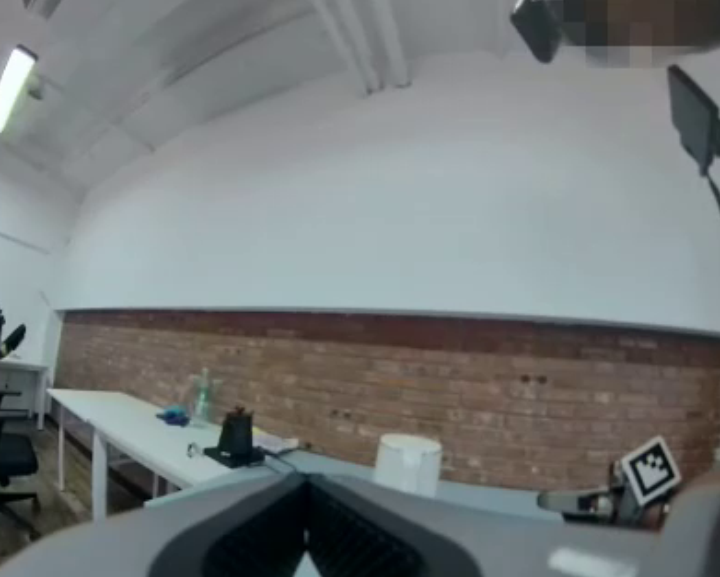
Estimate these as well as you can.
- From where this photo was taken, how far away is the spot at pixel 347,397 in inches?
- about 45.7 in
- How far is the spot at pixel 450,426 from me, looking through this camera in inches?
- about 40.2 in
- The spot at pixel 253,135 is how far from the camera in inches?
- about 68.6 in
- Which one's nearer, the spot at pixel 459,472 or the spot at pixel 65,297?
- the spot at pixel 459,472
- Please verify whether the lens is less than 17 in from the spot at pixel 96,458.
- no
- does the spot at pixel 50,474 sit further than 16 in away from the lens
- yes
